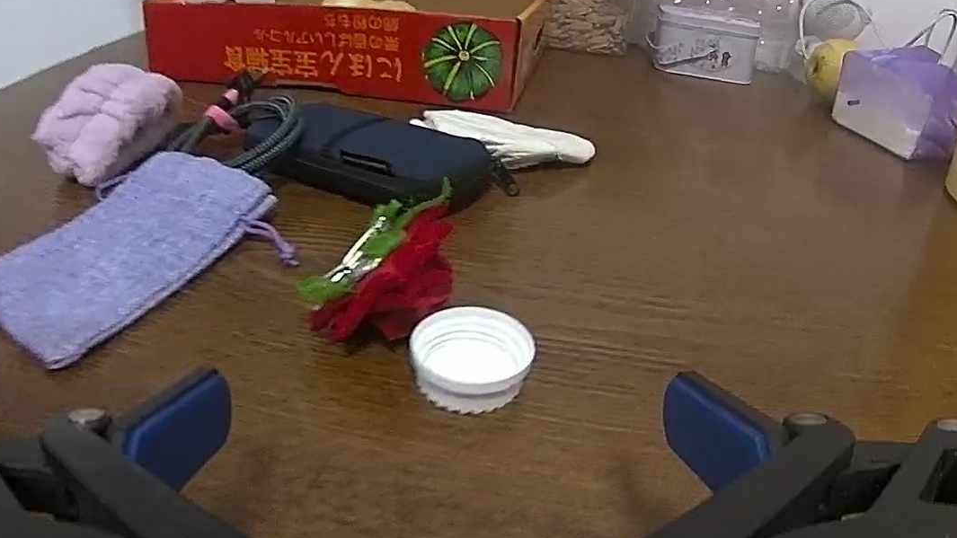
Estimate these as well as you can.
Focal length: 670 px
1. Using top-left origin pixel coordinates, which of the white glove or the white ribbed bottle cap at <470, 355> has the minimum vertical coordinate?
The white glove.
2. Would an on-camera flash light the white glove less strongly than the white ribbed bottle cap at <470, 355>?
Yes.
3. A list sorted from nearest to farthest from the camera puts the white glove before the white ribbed bottle cap at <470, 355>. Is that order wrong or correct?
Wrong.
4. Which direction, left or right, would you tug the purple cloth at <60, 294> to get it nearer the middle of the image?
Right.
